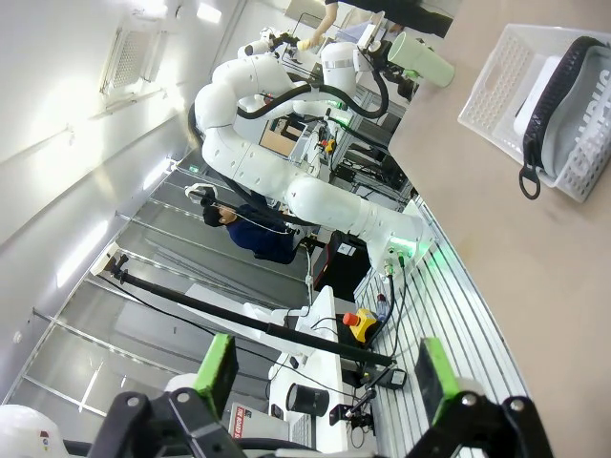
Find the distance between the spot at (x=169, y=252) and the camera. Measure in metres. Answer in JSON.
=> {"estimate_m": 4.151}
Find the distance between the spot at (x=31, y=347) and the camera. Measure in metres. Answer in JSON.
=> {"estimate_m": 2.600}
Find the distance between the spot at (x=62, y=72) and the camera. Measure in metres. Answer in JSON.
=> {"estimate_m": 2.228}
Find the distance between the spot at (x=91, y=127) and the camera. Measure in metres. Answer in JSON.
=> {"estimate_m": 2.929}
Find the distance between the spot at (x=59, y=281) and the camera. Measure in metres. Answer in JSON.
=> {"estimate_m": 3.041}
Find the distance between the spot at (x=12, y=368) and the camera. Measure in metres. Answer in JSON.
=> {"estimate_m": 2.298}
